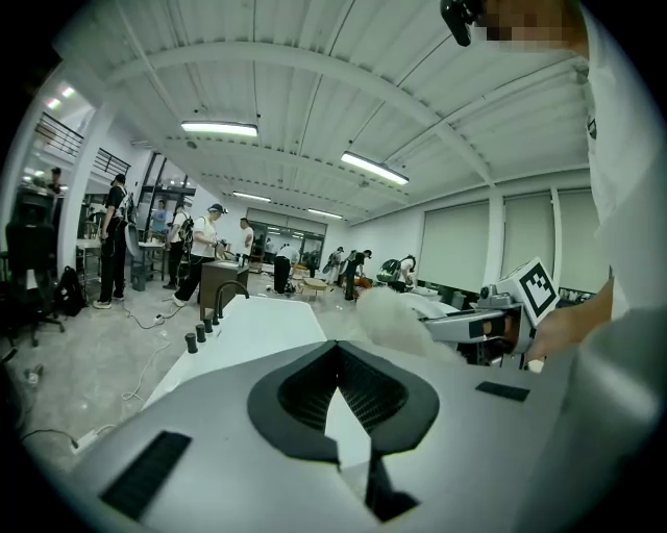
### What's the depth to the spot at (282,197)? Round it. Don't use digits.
Four hundred seventy centimetres

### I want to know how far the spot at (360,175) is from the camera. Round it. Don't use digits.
Two hundred eighty-nine centimetres

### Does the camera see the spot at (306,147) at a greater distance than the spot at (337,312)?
No

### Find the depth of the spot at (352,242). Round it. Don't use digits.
Five hundred thirty-three centimetres

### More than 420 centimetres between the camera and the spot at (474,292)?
No

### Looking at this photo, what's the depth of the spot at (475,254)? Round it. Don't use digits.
Two hundred twenty centimetres

